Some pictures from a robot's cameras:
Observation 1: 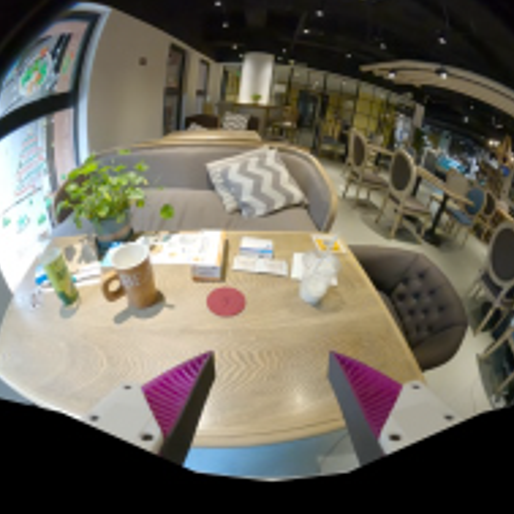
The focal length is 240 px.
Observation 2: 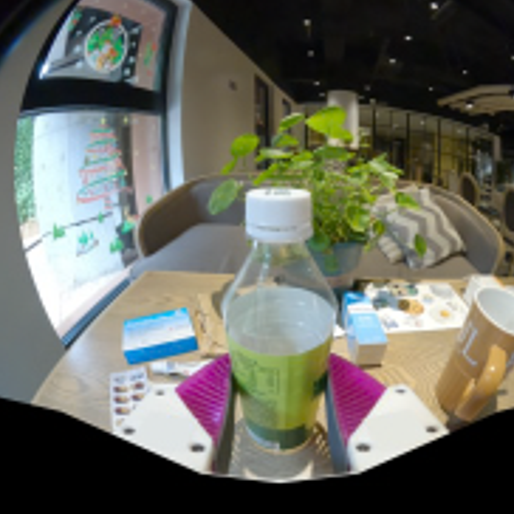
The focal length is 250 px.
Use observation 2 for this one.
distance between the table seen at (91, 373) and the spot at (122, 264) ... 111.8cm.
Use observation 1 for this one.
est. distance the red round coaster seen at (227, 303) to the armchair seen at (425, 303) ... 79.4cm.
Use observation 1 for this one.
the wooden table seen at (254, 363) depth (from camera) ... 42.4cm.
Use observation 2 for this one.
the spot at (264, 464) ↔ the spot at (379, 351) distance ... 18.1cm.
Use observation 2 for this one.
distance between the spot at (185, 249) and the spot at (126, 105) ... 89.8cm.
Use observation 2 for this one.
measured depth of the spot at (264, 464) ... 16.0cm.
